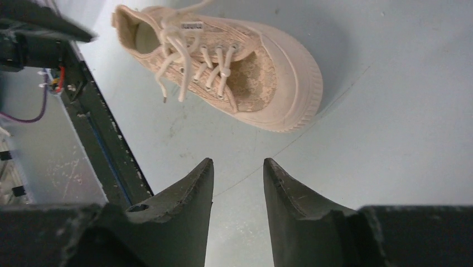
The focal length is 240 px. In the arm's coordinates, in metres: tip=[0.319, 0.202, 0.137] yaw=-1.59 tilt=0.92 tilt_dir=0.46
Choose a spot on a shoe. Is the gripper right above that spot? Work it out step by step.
Shoe: at (233, 60)
Going straight down, the gripper lands at: (300, 139)
Gap right in the picture ≈ -0.050 m
Gap up in the picture ≈ 0.079 m
Picture right, in the arm's axes = (cos(yaw), sin(yaw)) = (cos(-1.59), sin(-1.59)) = (-0.019, -1.000)
Picture up, in the arm's axes = (-sin(yaw), cos(yaw)) = (1.000, -0.019)
Move = gap right · picture right + gap up · picture up = -0.050 · (-0.019, -1.000) + 0.079 · (1.000, -0.019) = (0.080, 0.048) m
New position = tip + move = (0.319, 0.202) + (0.080, 0.048) = (0.399, 0.250) m
Distance to move = √(0.080² + 0.048²) = 0.093 m
Lined up (within 0.02 m)? 0.093 ≥ 0.02, so no
